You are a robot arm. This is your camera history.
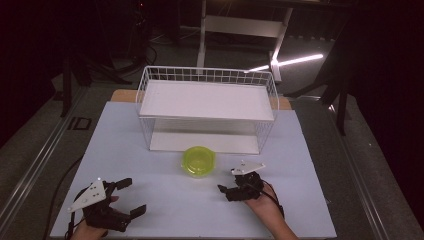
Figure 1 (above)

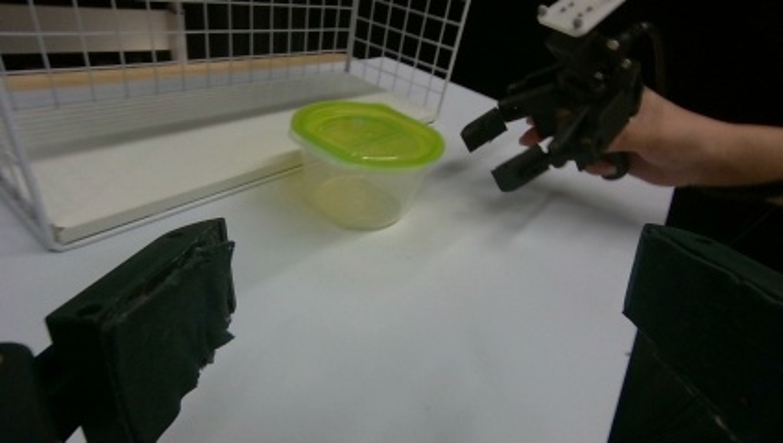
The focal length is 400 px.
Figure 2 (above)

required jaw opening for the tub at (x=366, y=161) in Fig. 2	9.7 cm
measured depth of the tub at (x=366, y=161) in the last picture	24.3 cm
